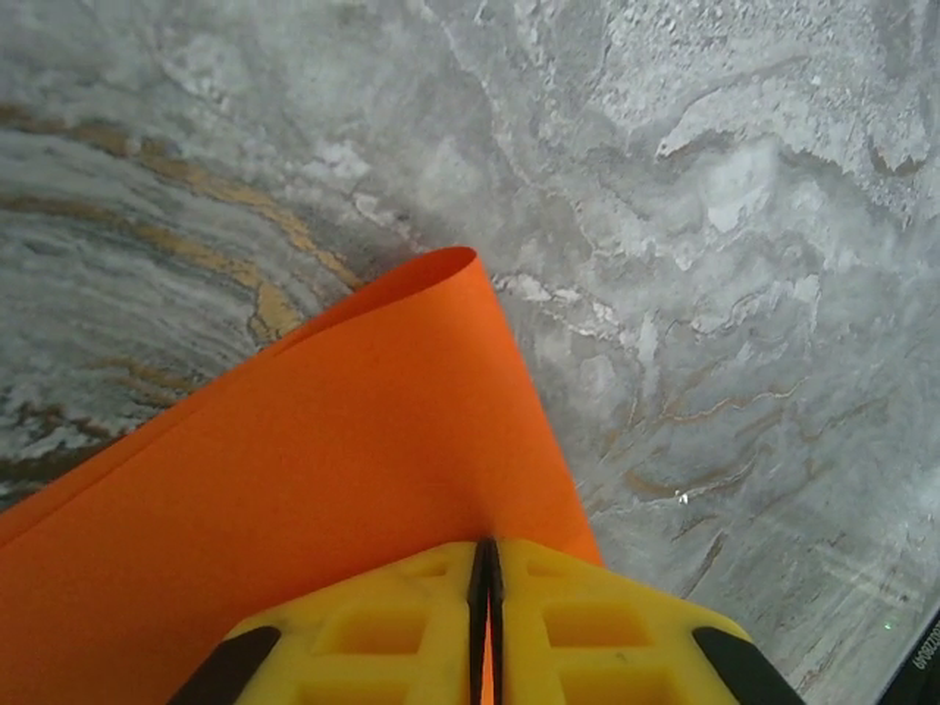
Question: Say whether the orange paper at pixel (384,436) is less than 0.02 m from the pincer tips.
Options: No | Yes
Answer: No

